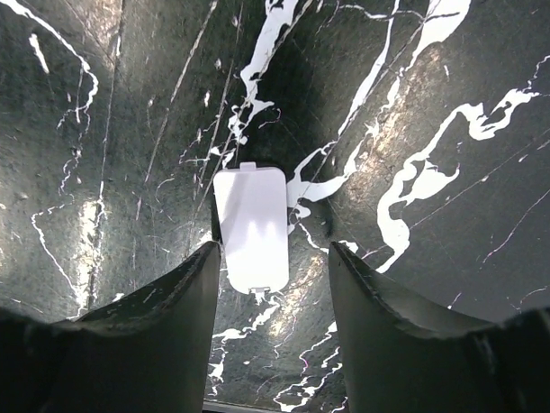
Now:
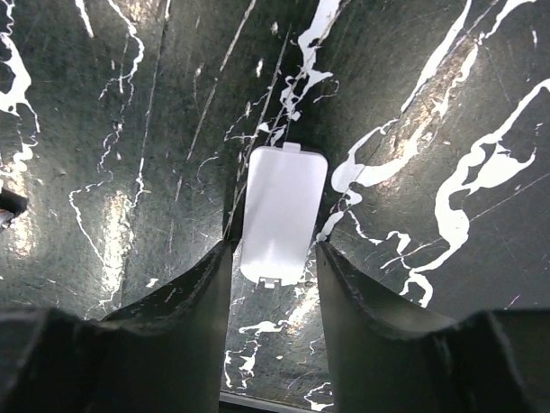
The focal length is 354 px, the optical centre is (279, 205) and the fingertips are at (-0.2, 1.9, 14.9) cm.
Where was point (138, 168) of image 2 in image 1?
[98, 190]
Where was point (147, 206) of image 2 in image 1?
[109, 225]
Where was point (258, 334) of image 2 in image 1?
[225, 342]
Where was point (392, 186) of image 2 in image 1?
[336, 200]
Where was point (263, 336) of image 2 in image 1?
[229, 343]
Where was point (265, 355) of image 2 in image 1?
[232, 361]
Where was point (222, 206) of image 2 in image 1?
[181, 223]
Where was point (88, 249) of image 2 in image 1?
[53, 268]
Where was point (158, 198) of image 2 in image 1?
[120, 218]
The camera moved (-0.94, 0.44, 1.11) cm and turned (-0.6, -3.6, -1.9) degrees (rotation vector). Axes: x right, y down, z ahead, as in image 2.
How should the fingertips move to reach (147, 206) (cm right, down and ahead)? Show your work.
Match in image 1: (109, 225)
Lens distortion: small
Without the rotation = (109, 225) rotated by (0.6, 3.6, 1.9) degrees = (135, 216)
Shift in x = 135 - 147 = -12 px
Pixels from centre = 135 - 279 = -144 px
Depth = (focal length * move right - pixels from centre * move ahead) / shift = (354 * (-0.94) - (-144) * 1.11) / (-12) = (-332.76 - (-159.84)) / (-12) = -172.92 / (-12) = 14.4 cm
Right of the camera = (x - centre x) * depth / focal length = (147 - 279) * 14.4 / 354 = -5.4 cm
Down from the camera = (y - centre y) * depth / focal length = (206 - 205) * 14.4 / 354 = 0.0 cm
From the fingertips = (right, down, depth) - fingertips = (-5.4, 0.0, 14.4) - (-0.2, 1.9, 14.9) = (-5.2, -1.9, -0.5) cm
Between the fingers? no
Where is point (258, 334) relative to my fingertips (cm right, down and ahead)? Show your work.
Match in image 1: (225, 342)
Lens distortion: small
Without the rotation = (225, 342) rotated by (0.6, 3.6, 1.9) degrees = (243, 335)
Shift in x = 243 - 258 = -15 px
Pixels from centre = 243 - 279 = -36 px
Depth = (focal length * move right - pixels from centre * move ahead) / shift = (354 * (-0.94) - (-36) * 1.11) / (-15) = (-332.76 - (-39.96)) / (-15) = -292.8 / (-15) = 19.5 cm
Right of the camera = (x - centre x) * depth / focal length = (258 - 279) * 19.5 / 354 = -1.2 cm
Down from the camera = (y - centre y) * depth / focal length = (334 - 205) * 19.5 / 354 = 7.1 cm
From the fingertips = (right, down, depth) - fingertips = (-1.2, 7.1, 19.5) - (-0.2, 1.9, 14.9) = (-1.0, 5.2, 4.6) cm
Between the fingers? no
